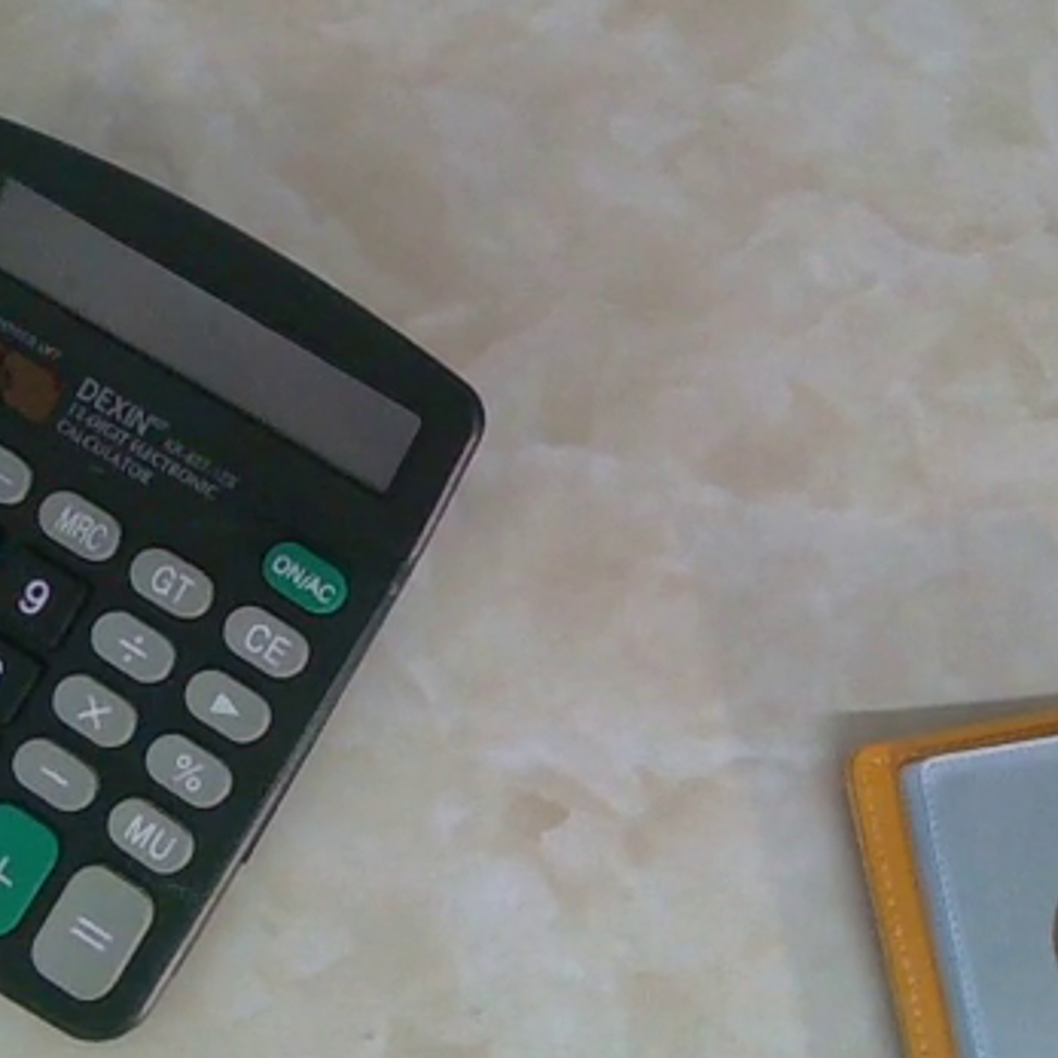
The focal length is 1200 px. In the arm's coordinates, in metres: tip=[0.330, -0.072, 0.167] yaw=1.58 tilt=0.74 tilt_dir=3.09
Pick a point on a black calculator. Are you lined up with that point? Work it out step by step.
Black calculator: at (62, 568)
Going straight down, the gripper lands at: (421, 826)
Offset right in the image ≈ -0.071 m
Offset up in the image ≈ 0.048 m
Image right, in the arm's axes = (cos(yaw), sin(yaw)) = (cos(1.58), sin(1.58)) = (-0.009, 1.000)
Image up, in the arm's axes = (-sin(yaw), cos(yaw)) = (-1.000, -0.009)
Move = offset right × image right + offset up × image up = -0.071 × (-0.009, 1.000) + 0.048 × (-1.000, -0.009) = (-0.047, -0.071) m
Target = tip + move = (0.330, -0.072) + (-0.047, -0.071) = (0.283, -0.143) m
Length of the move = √((-0.047)² + (-0.071)²) = 0.085 m
Lined up (within 0.02 m)? 0.085 ≥ 0.02, so no
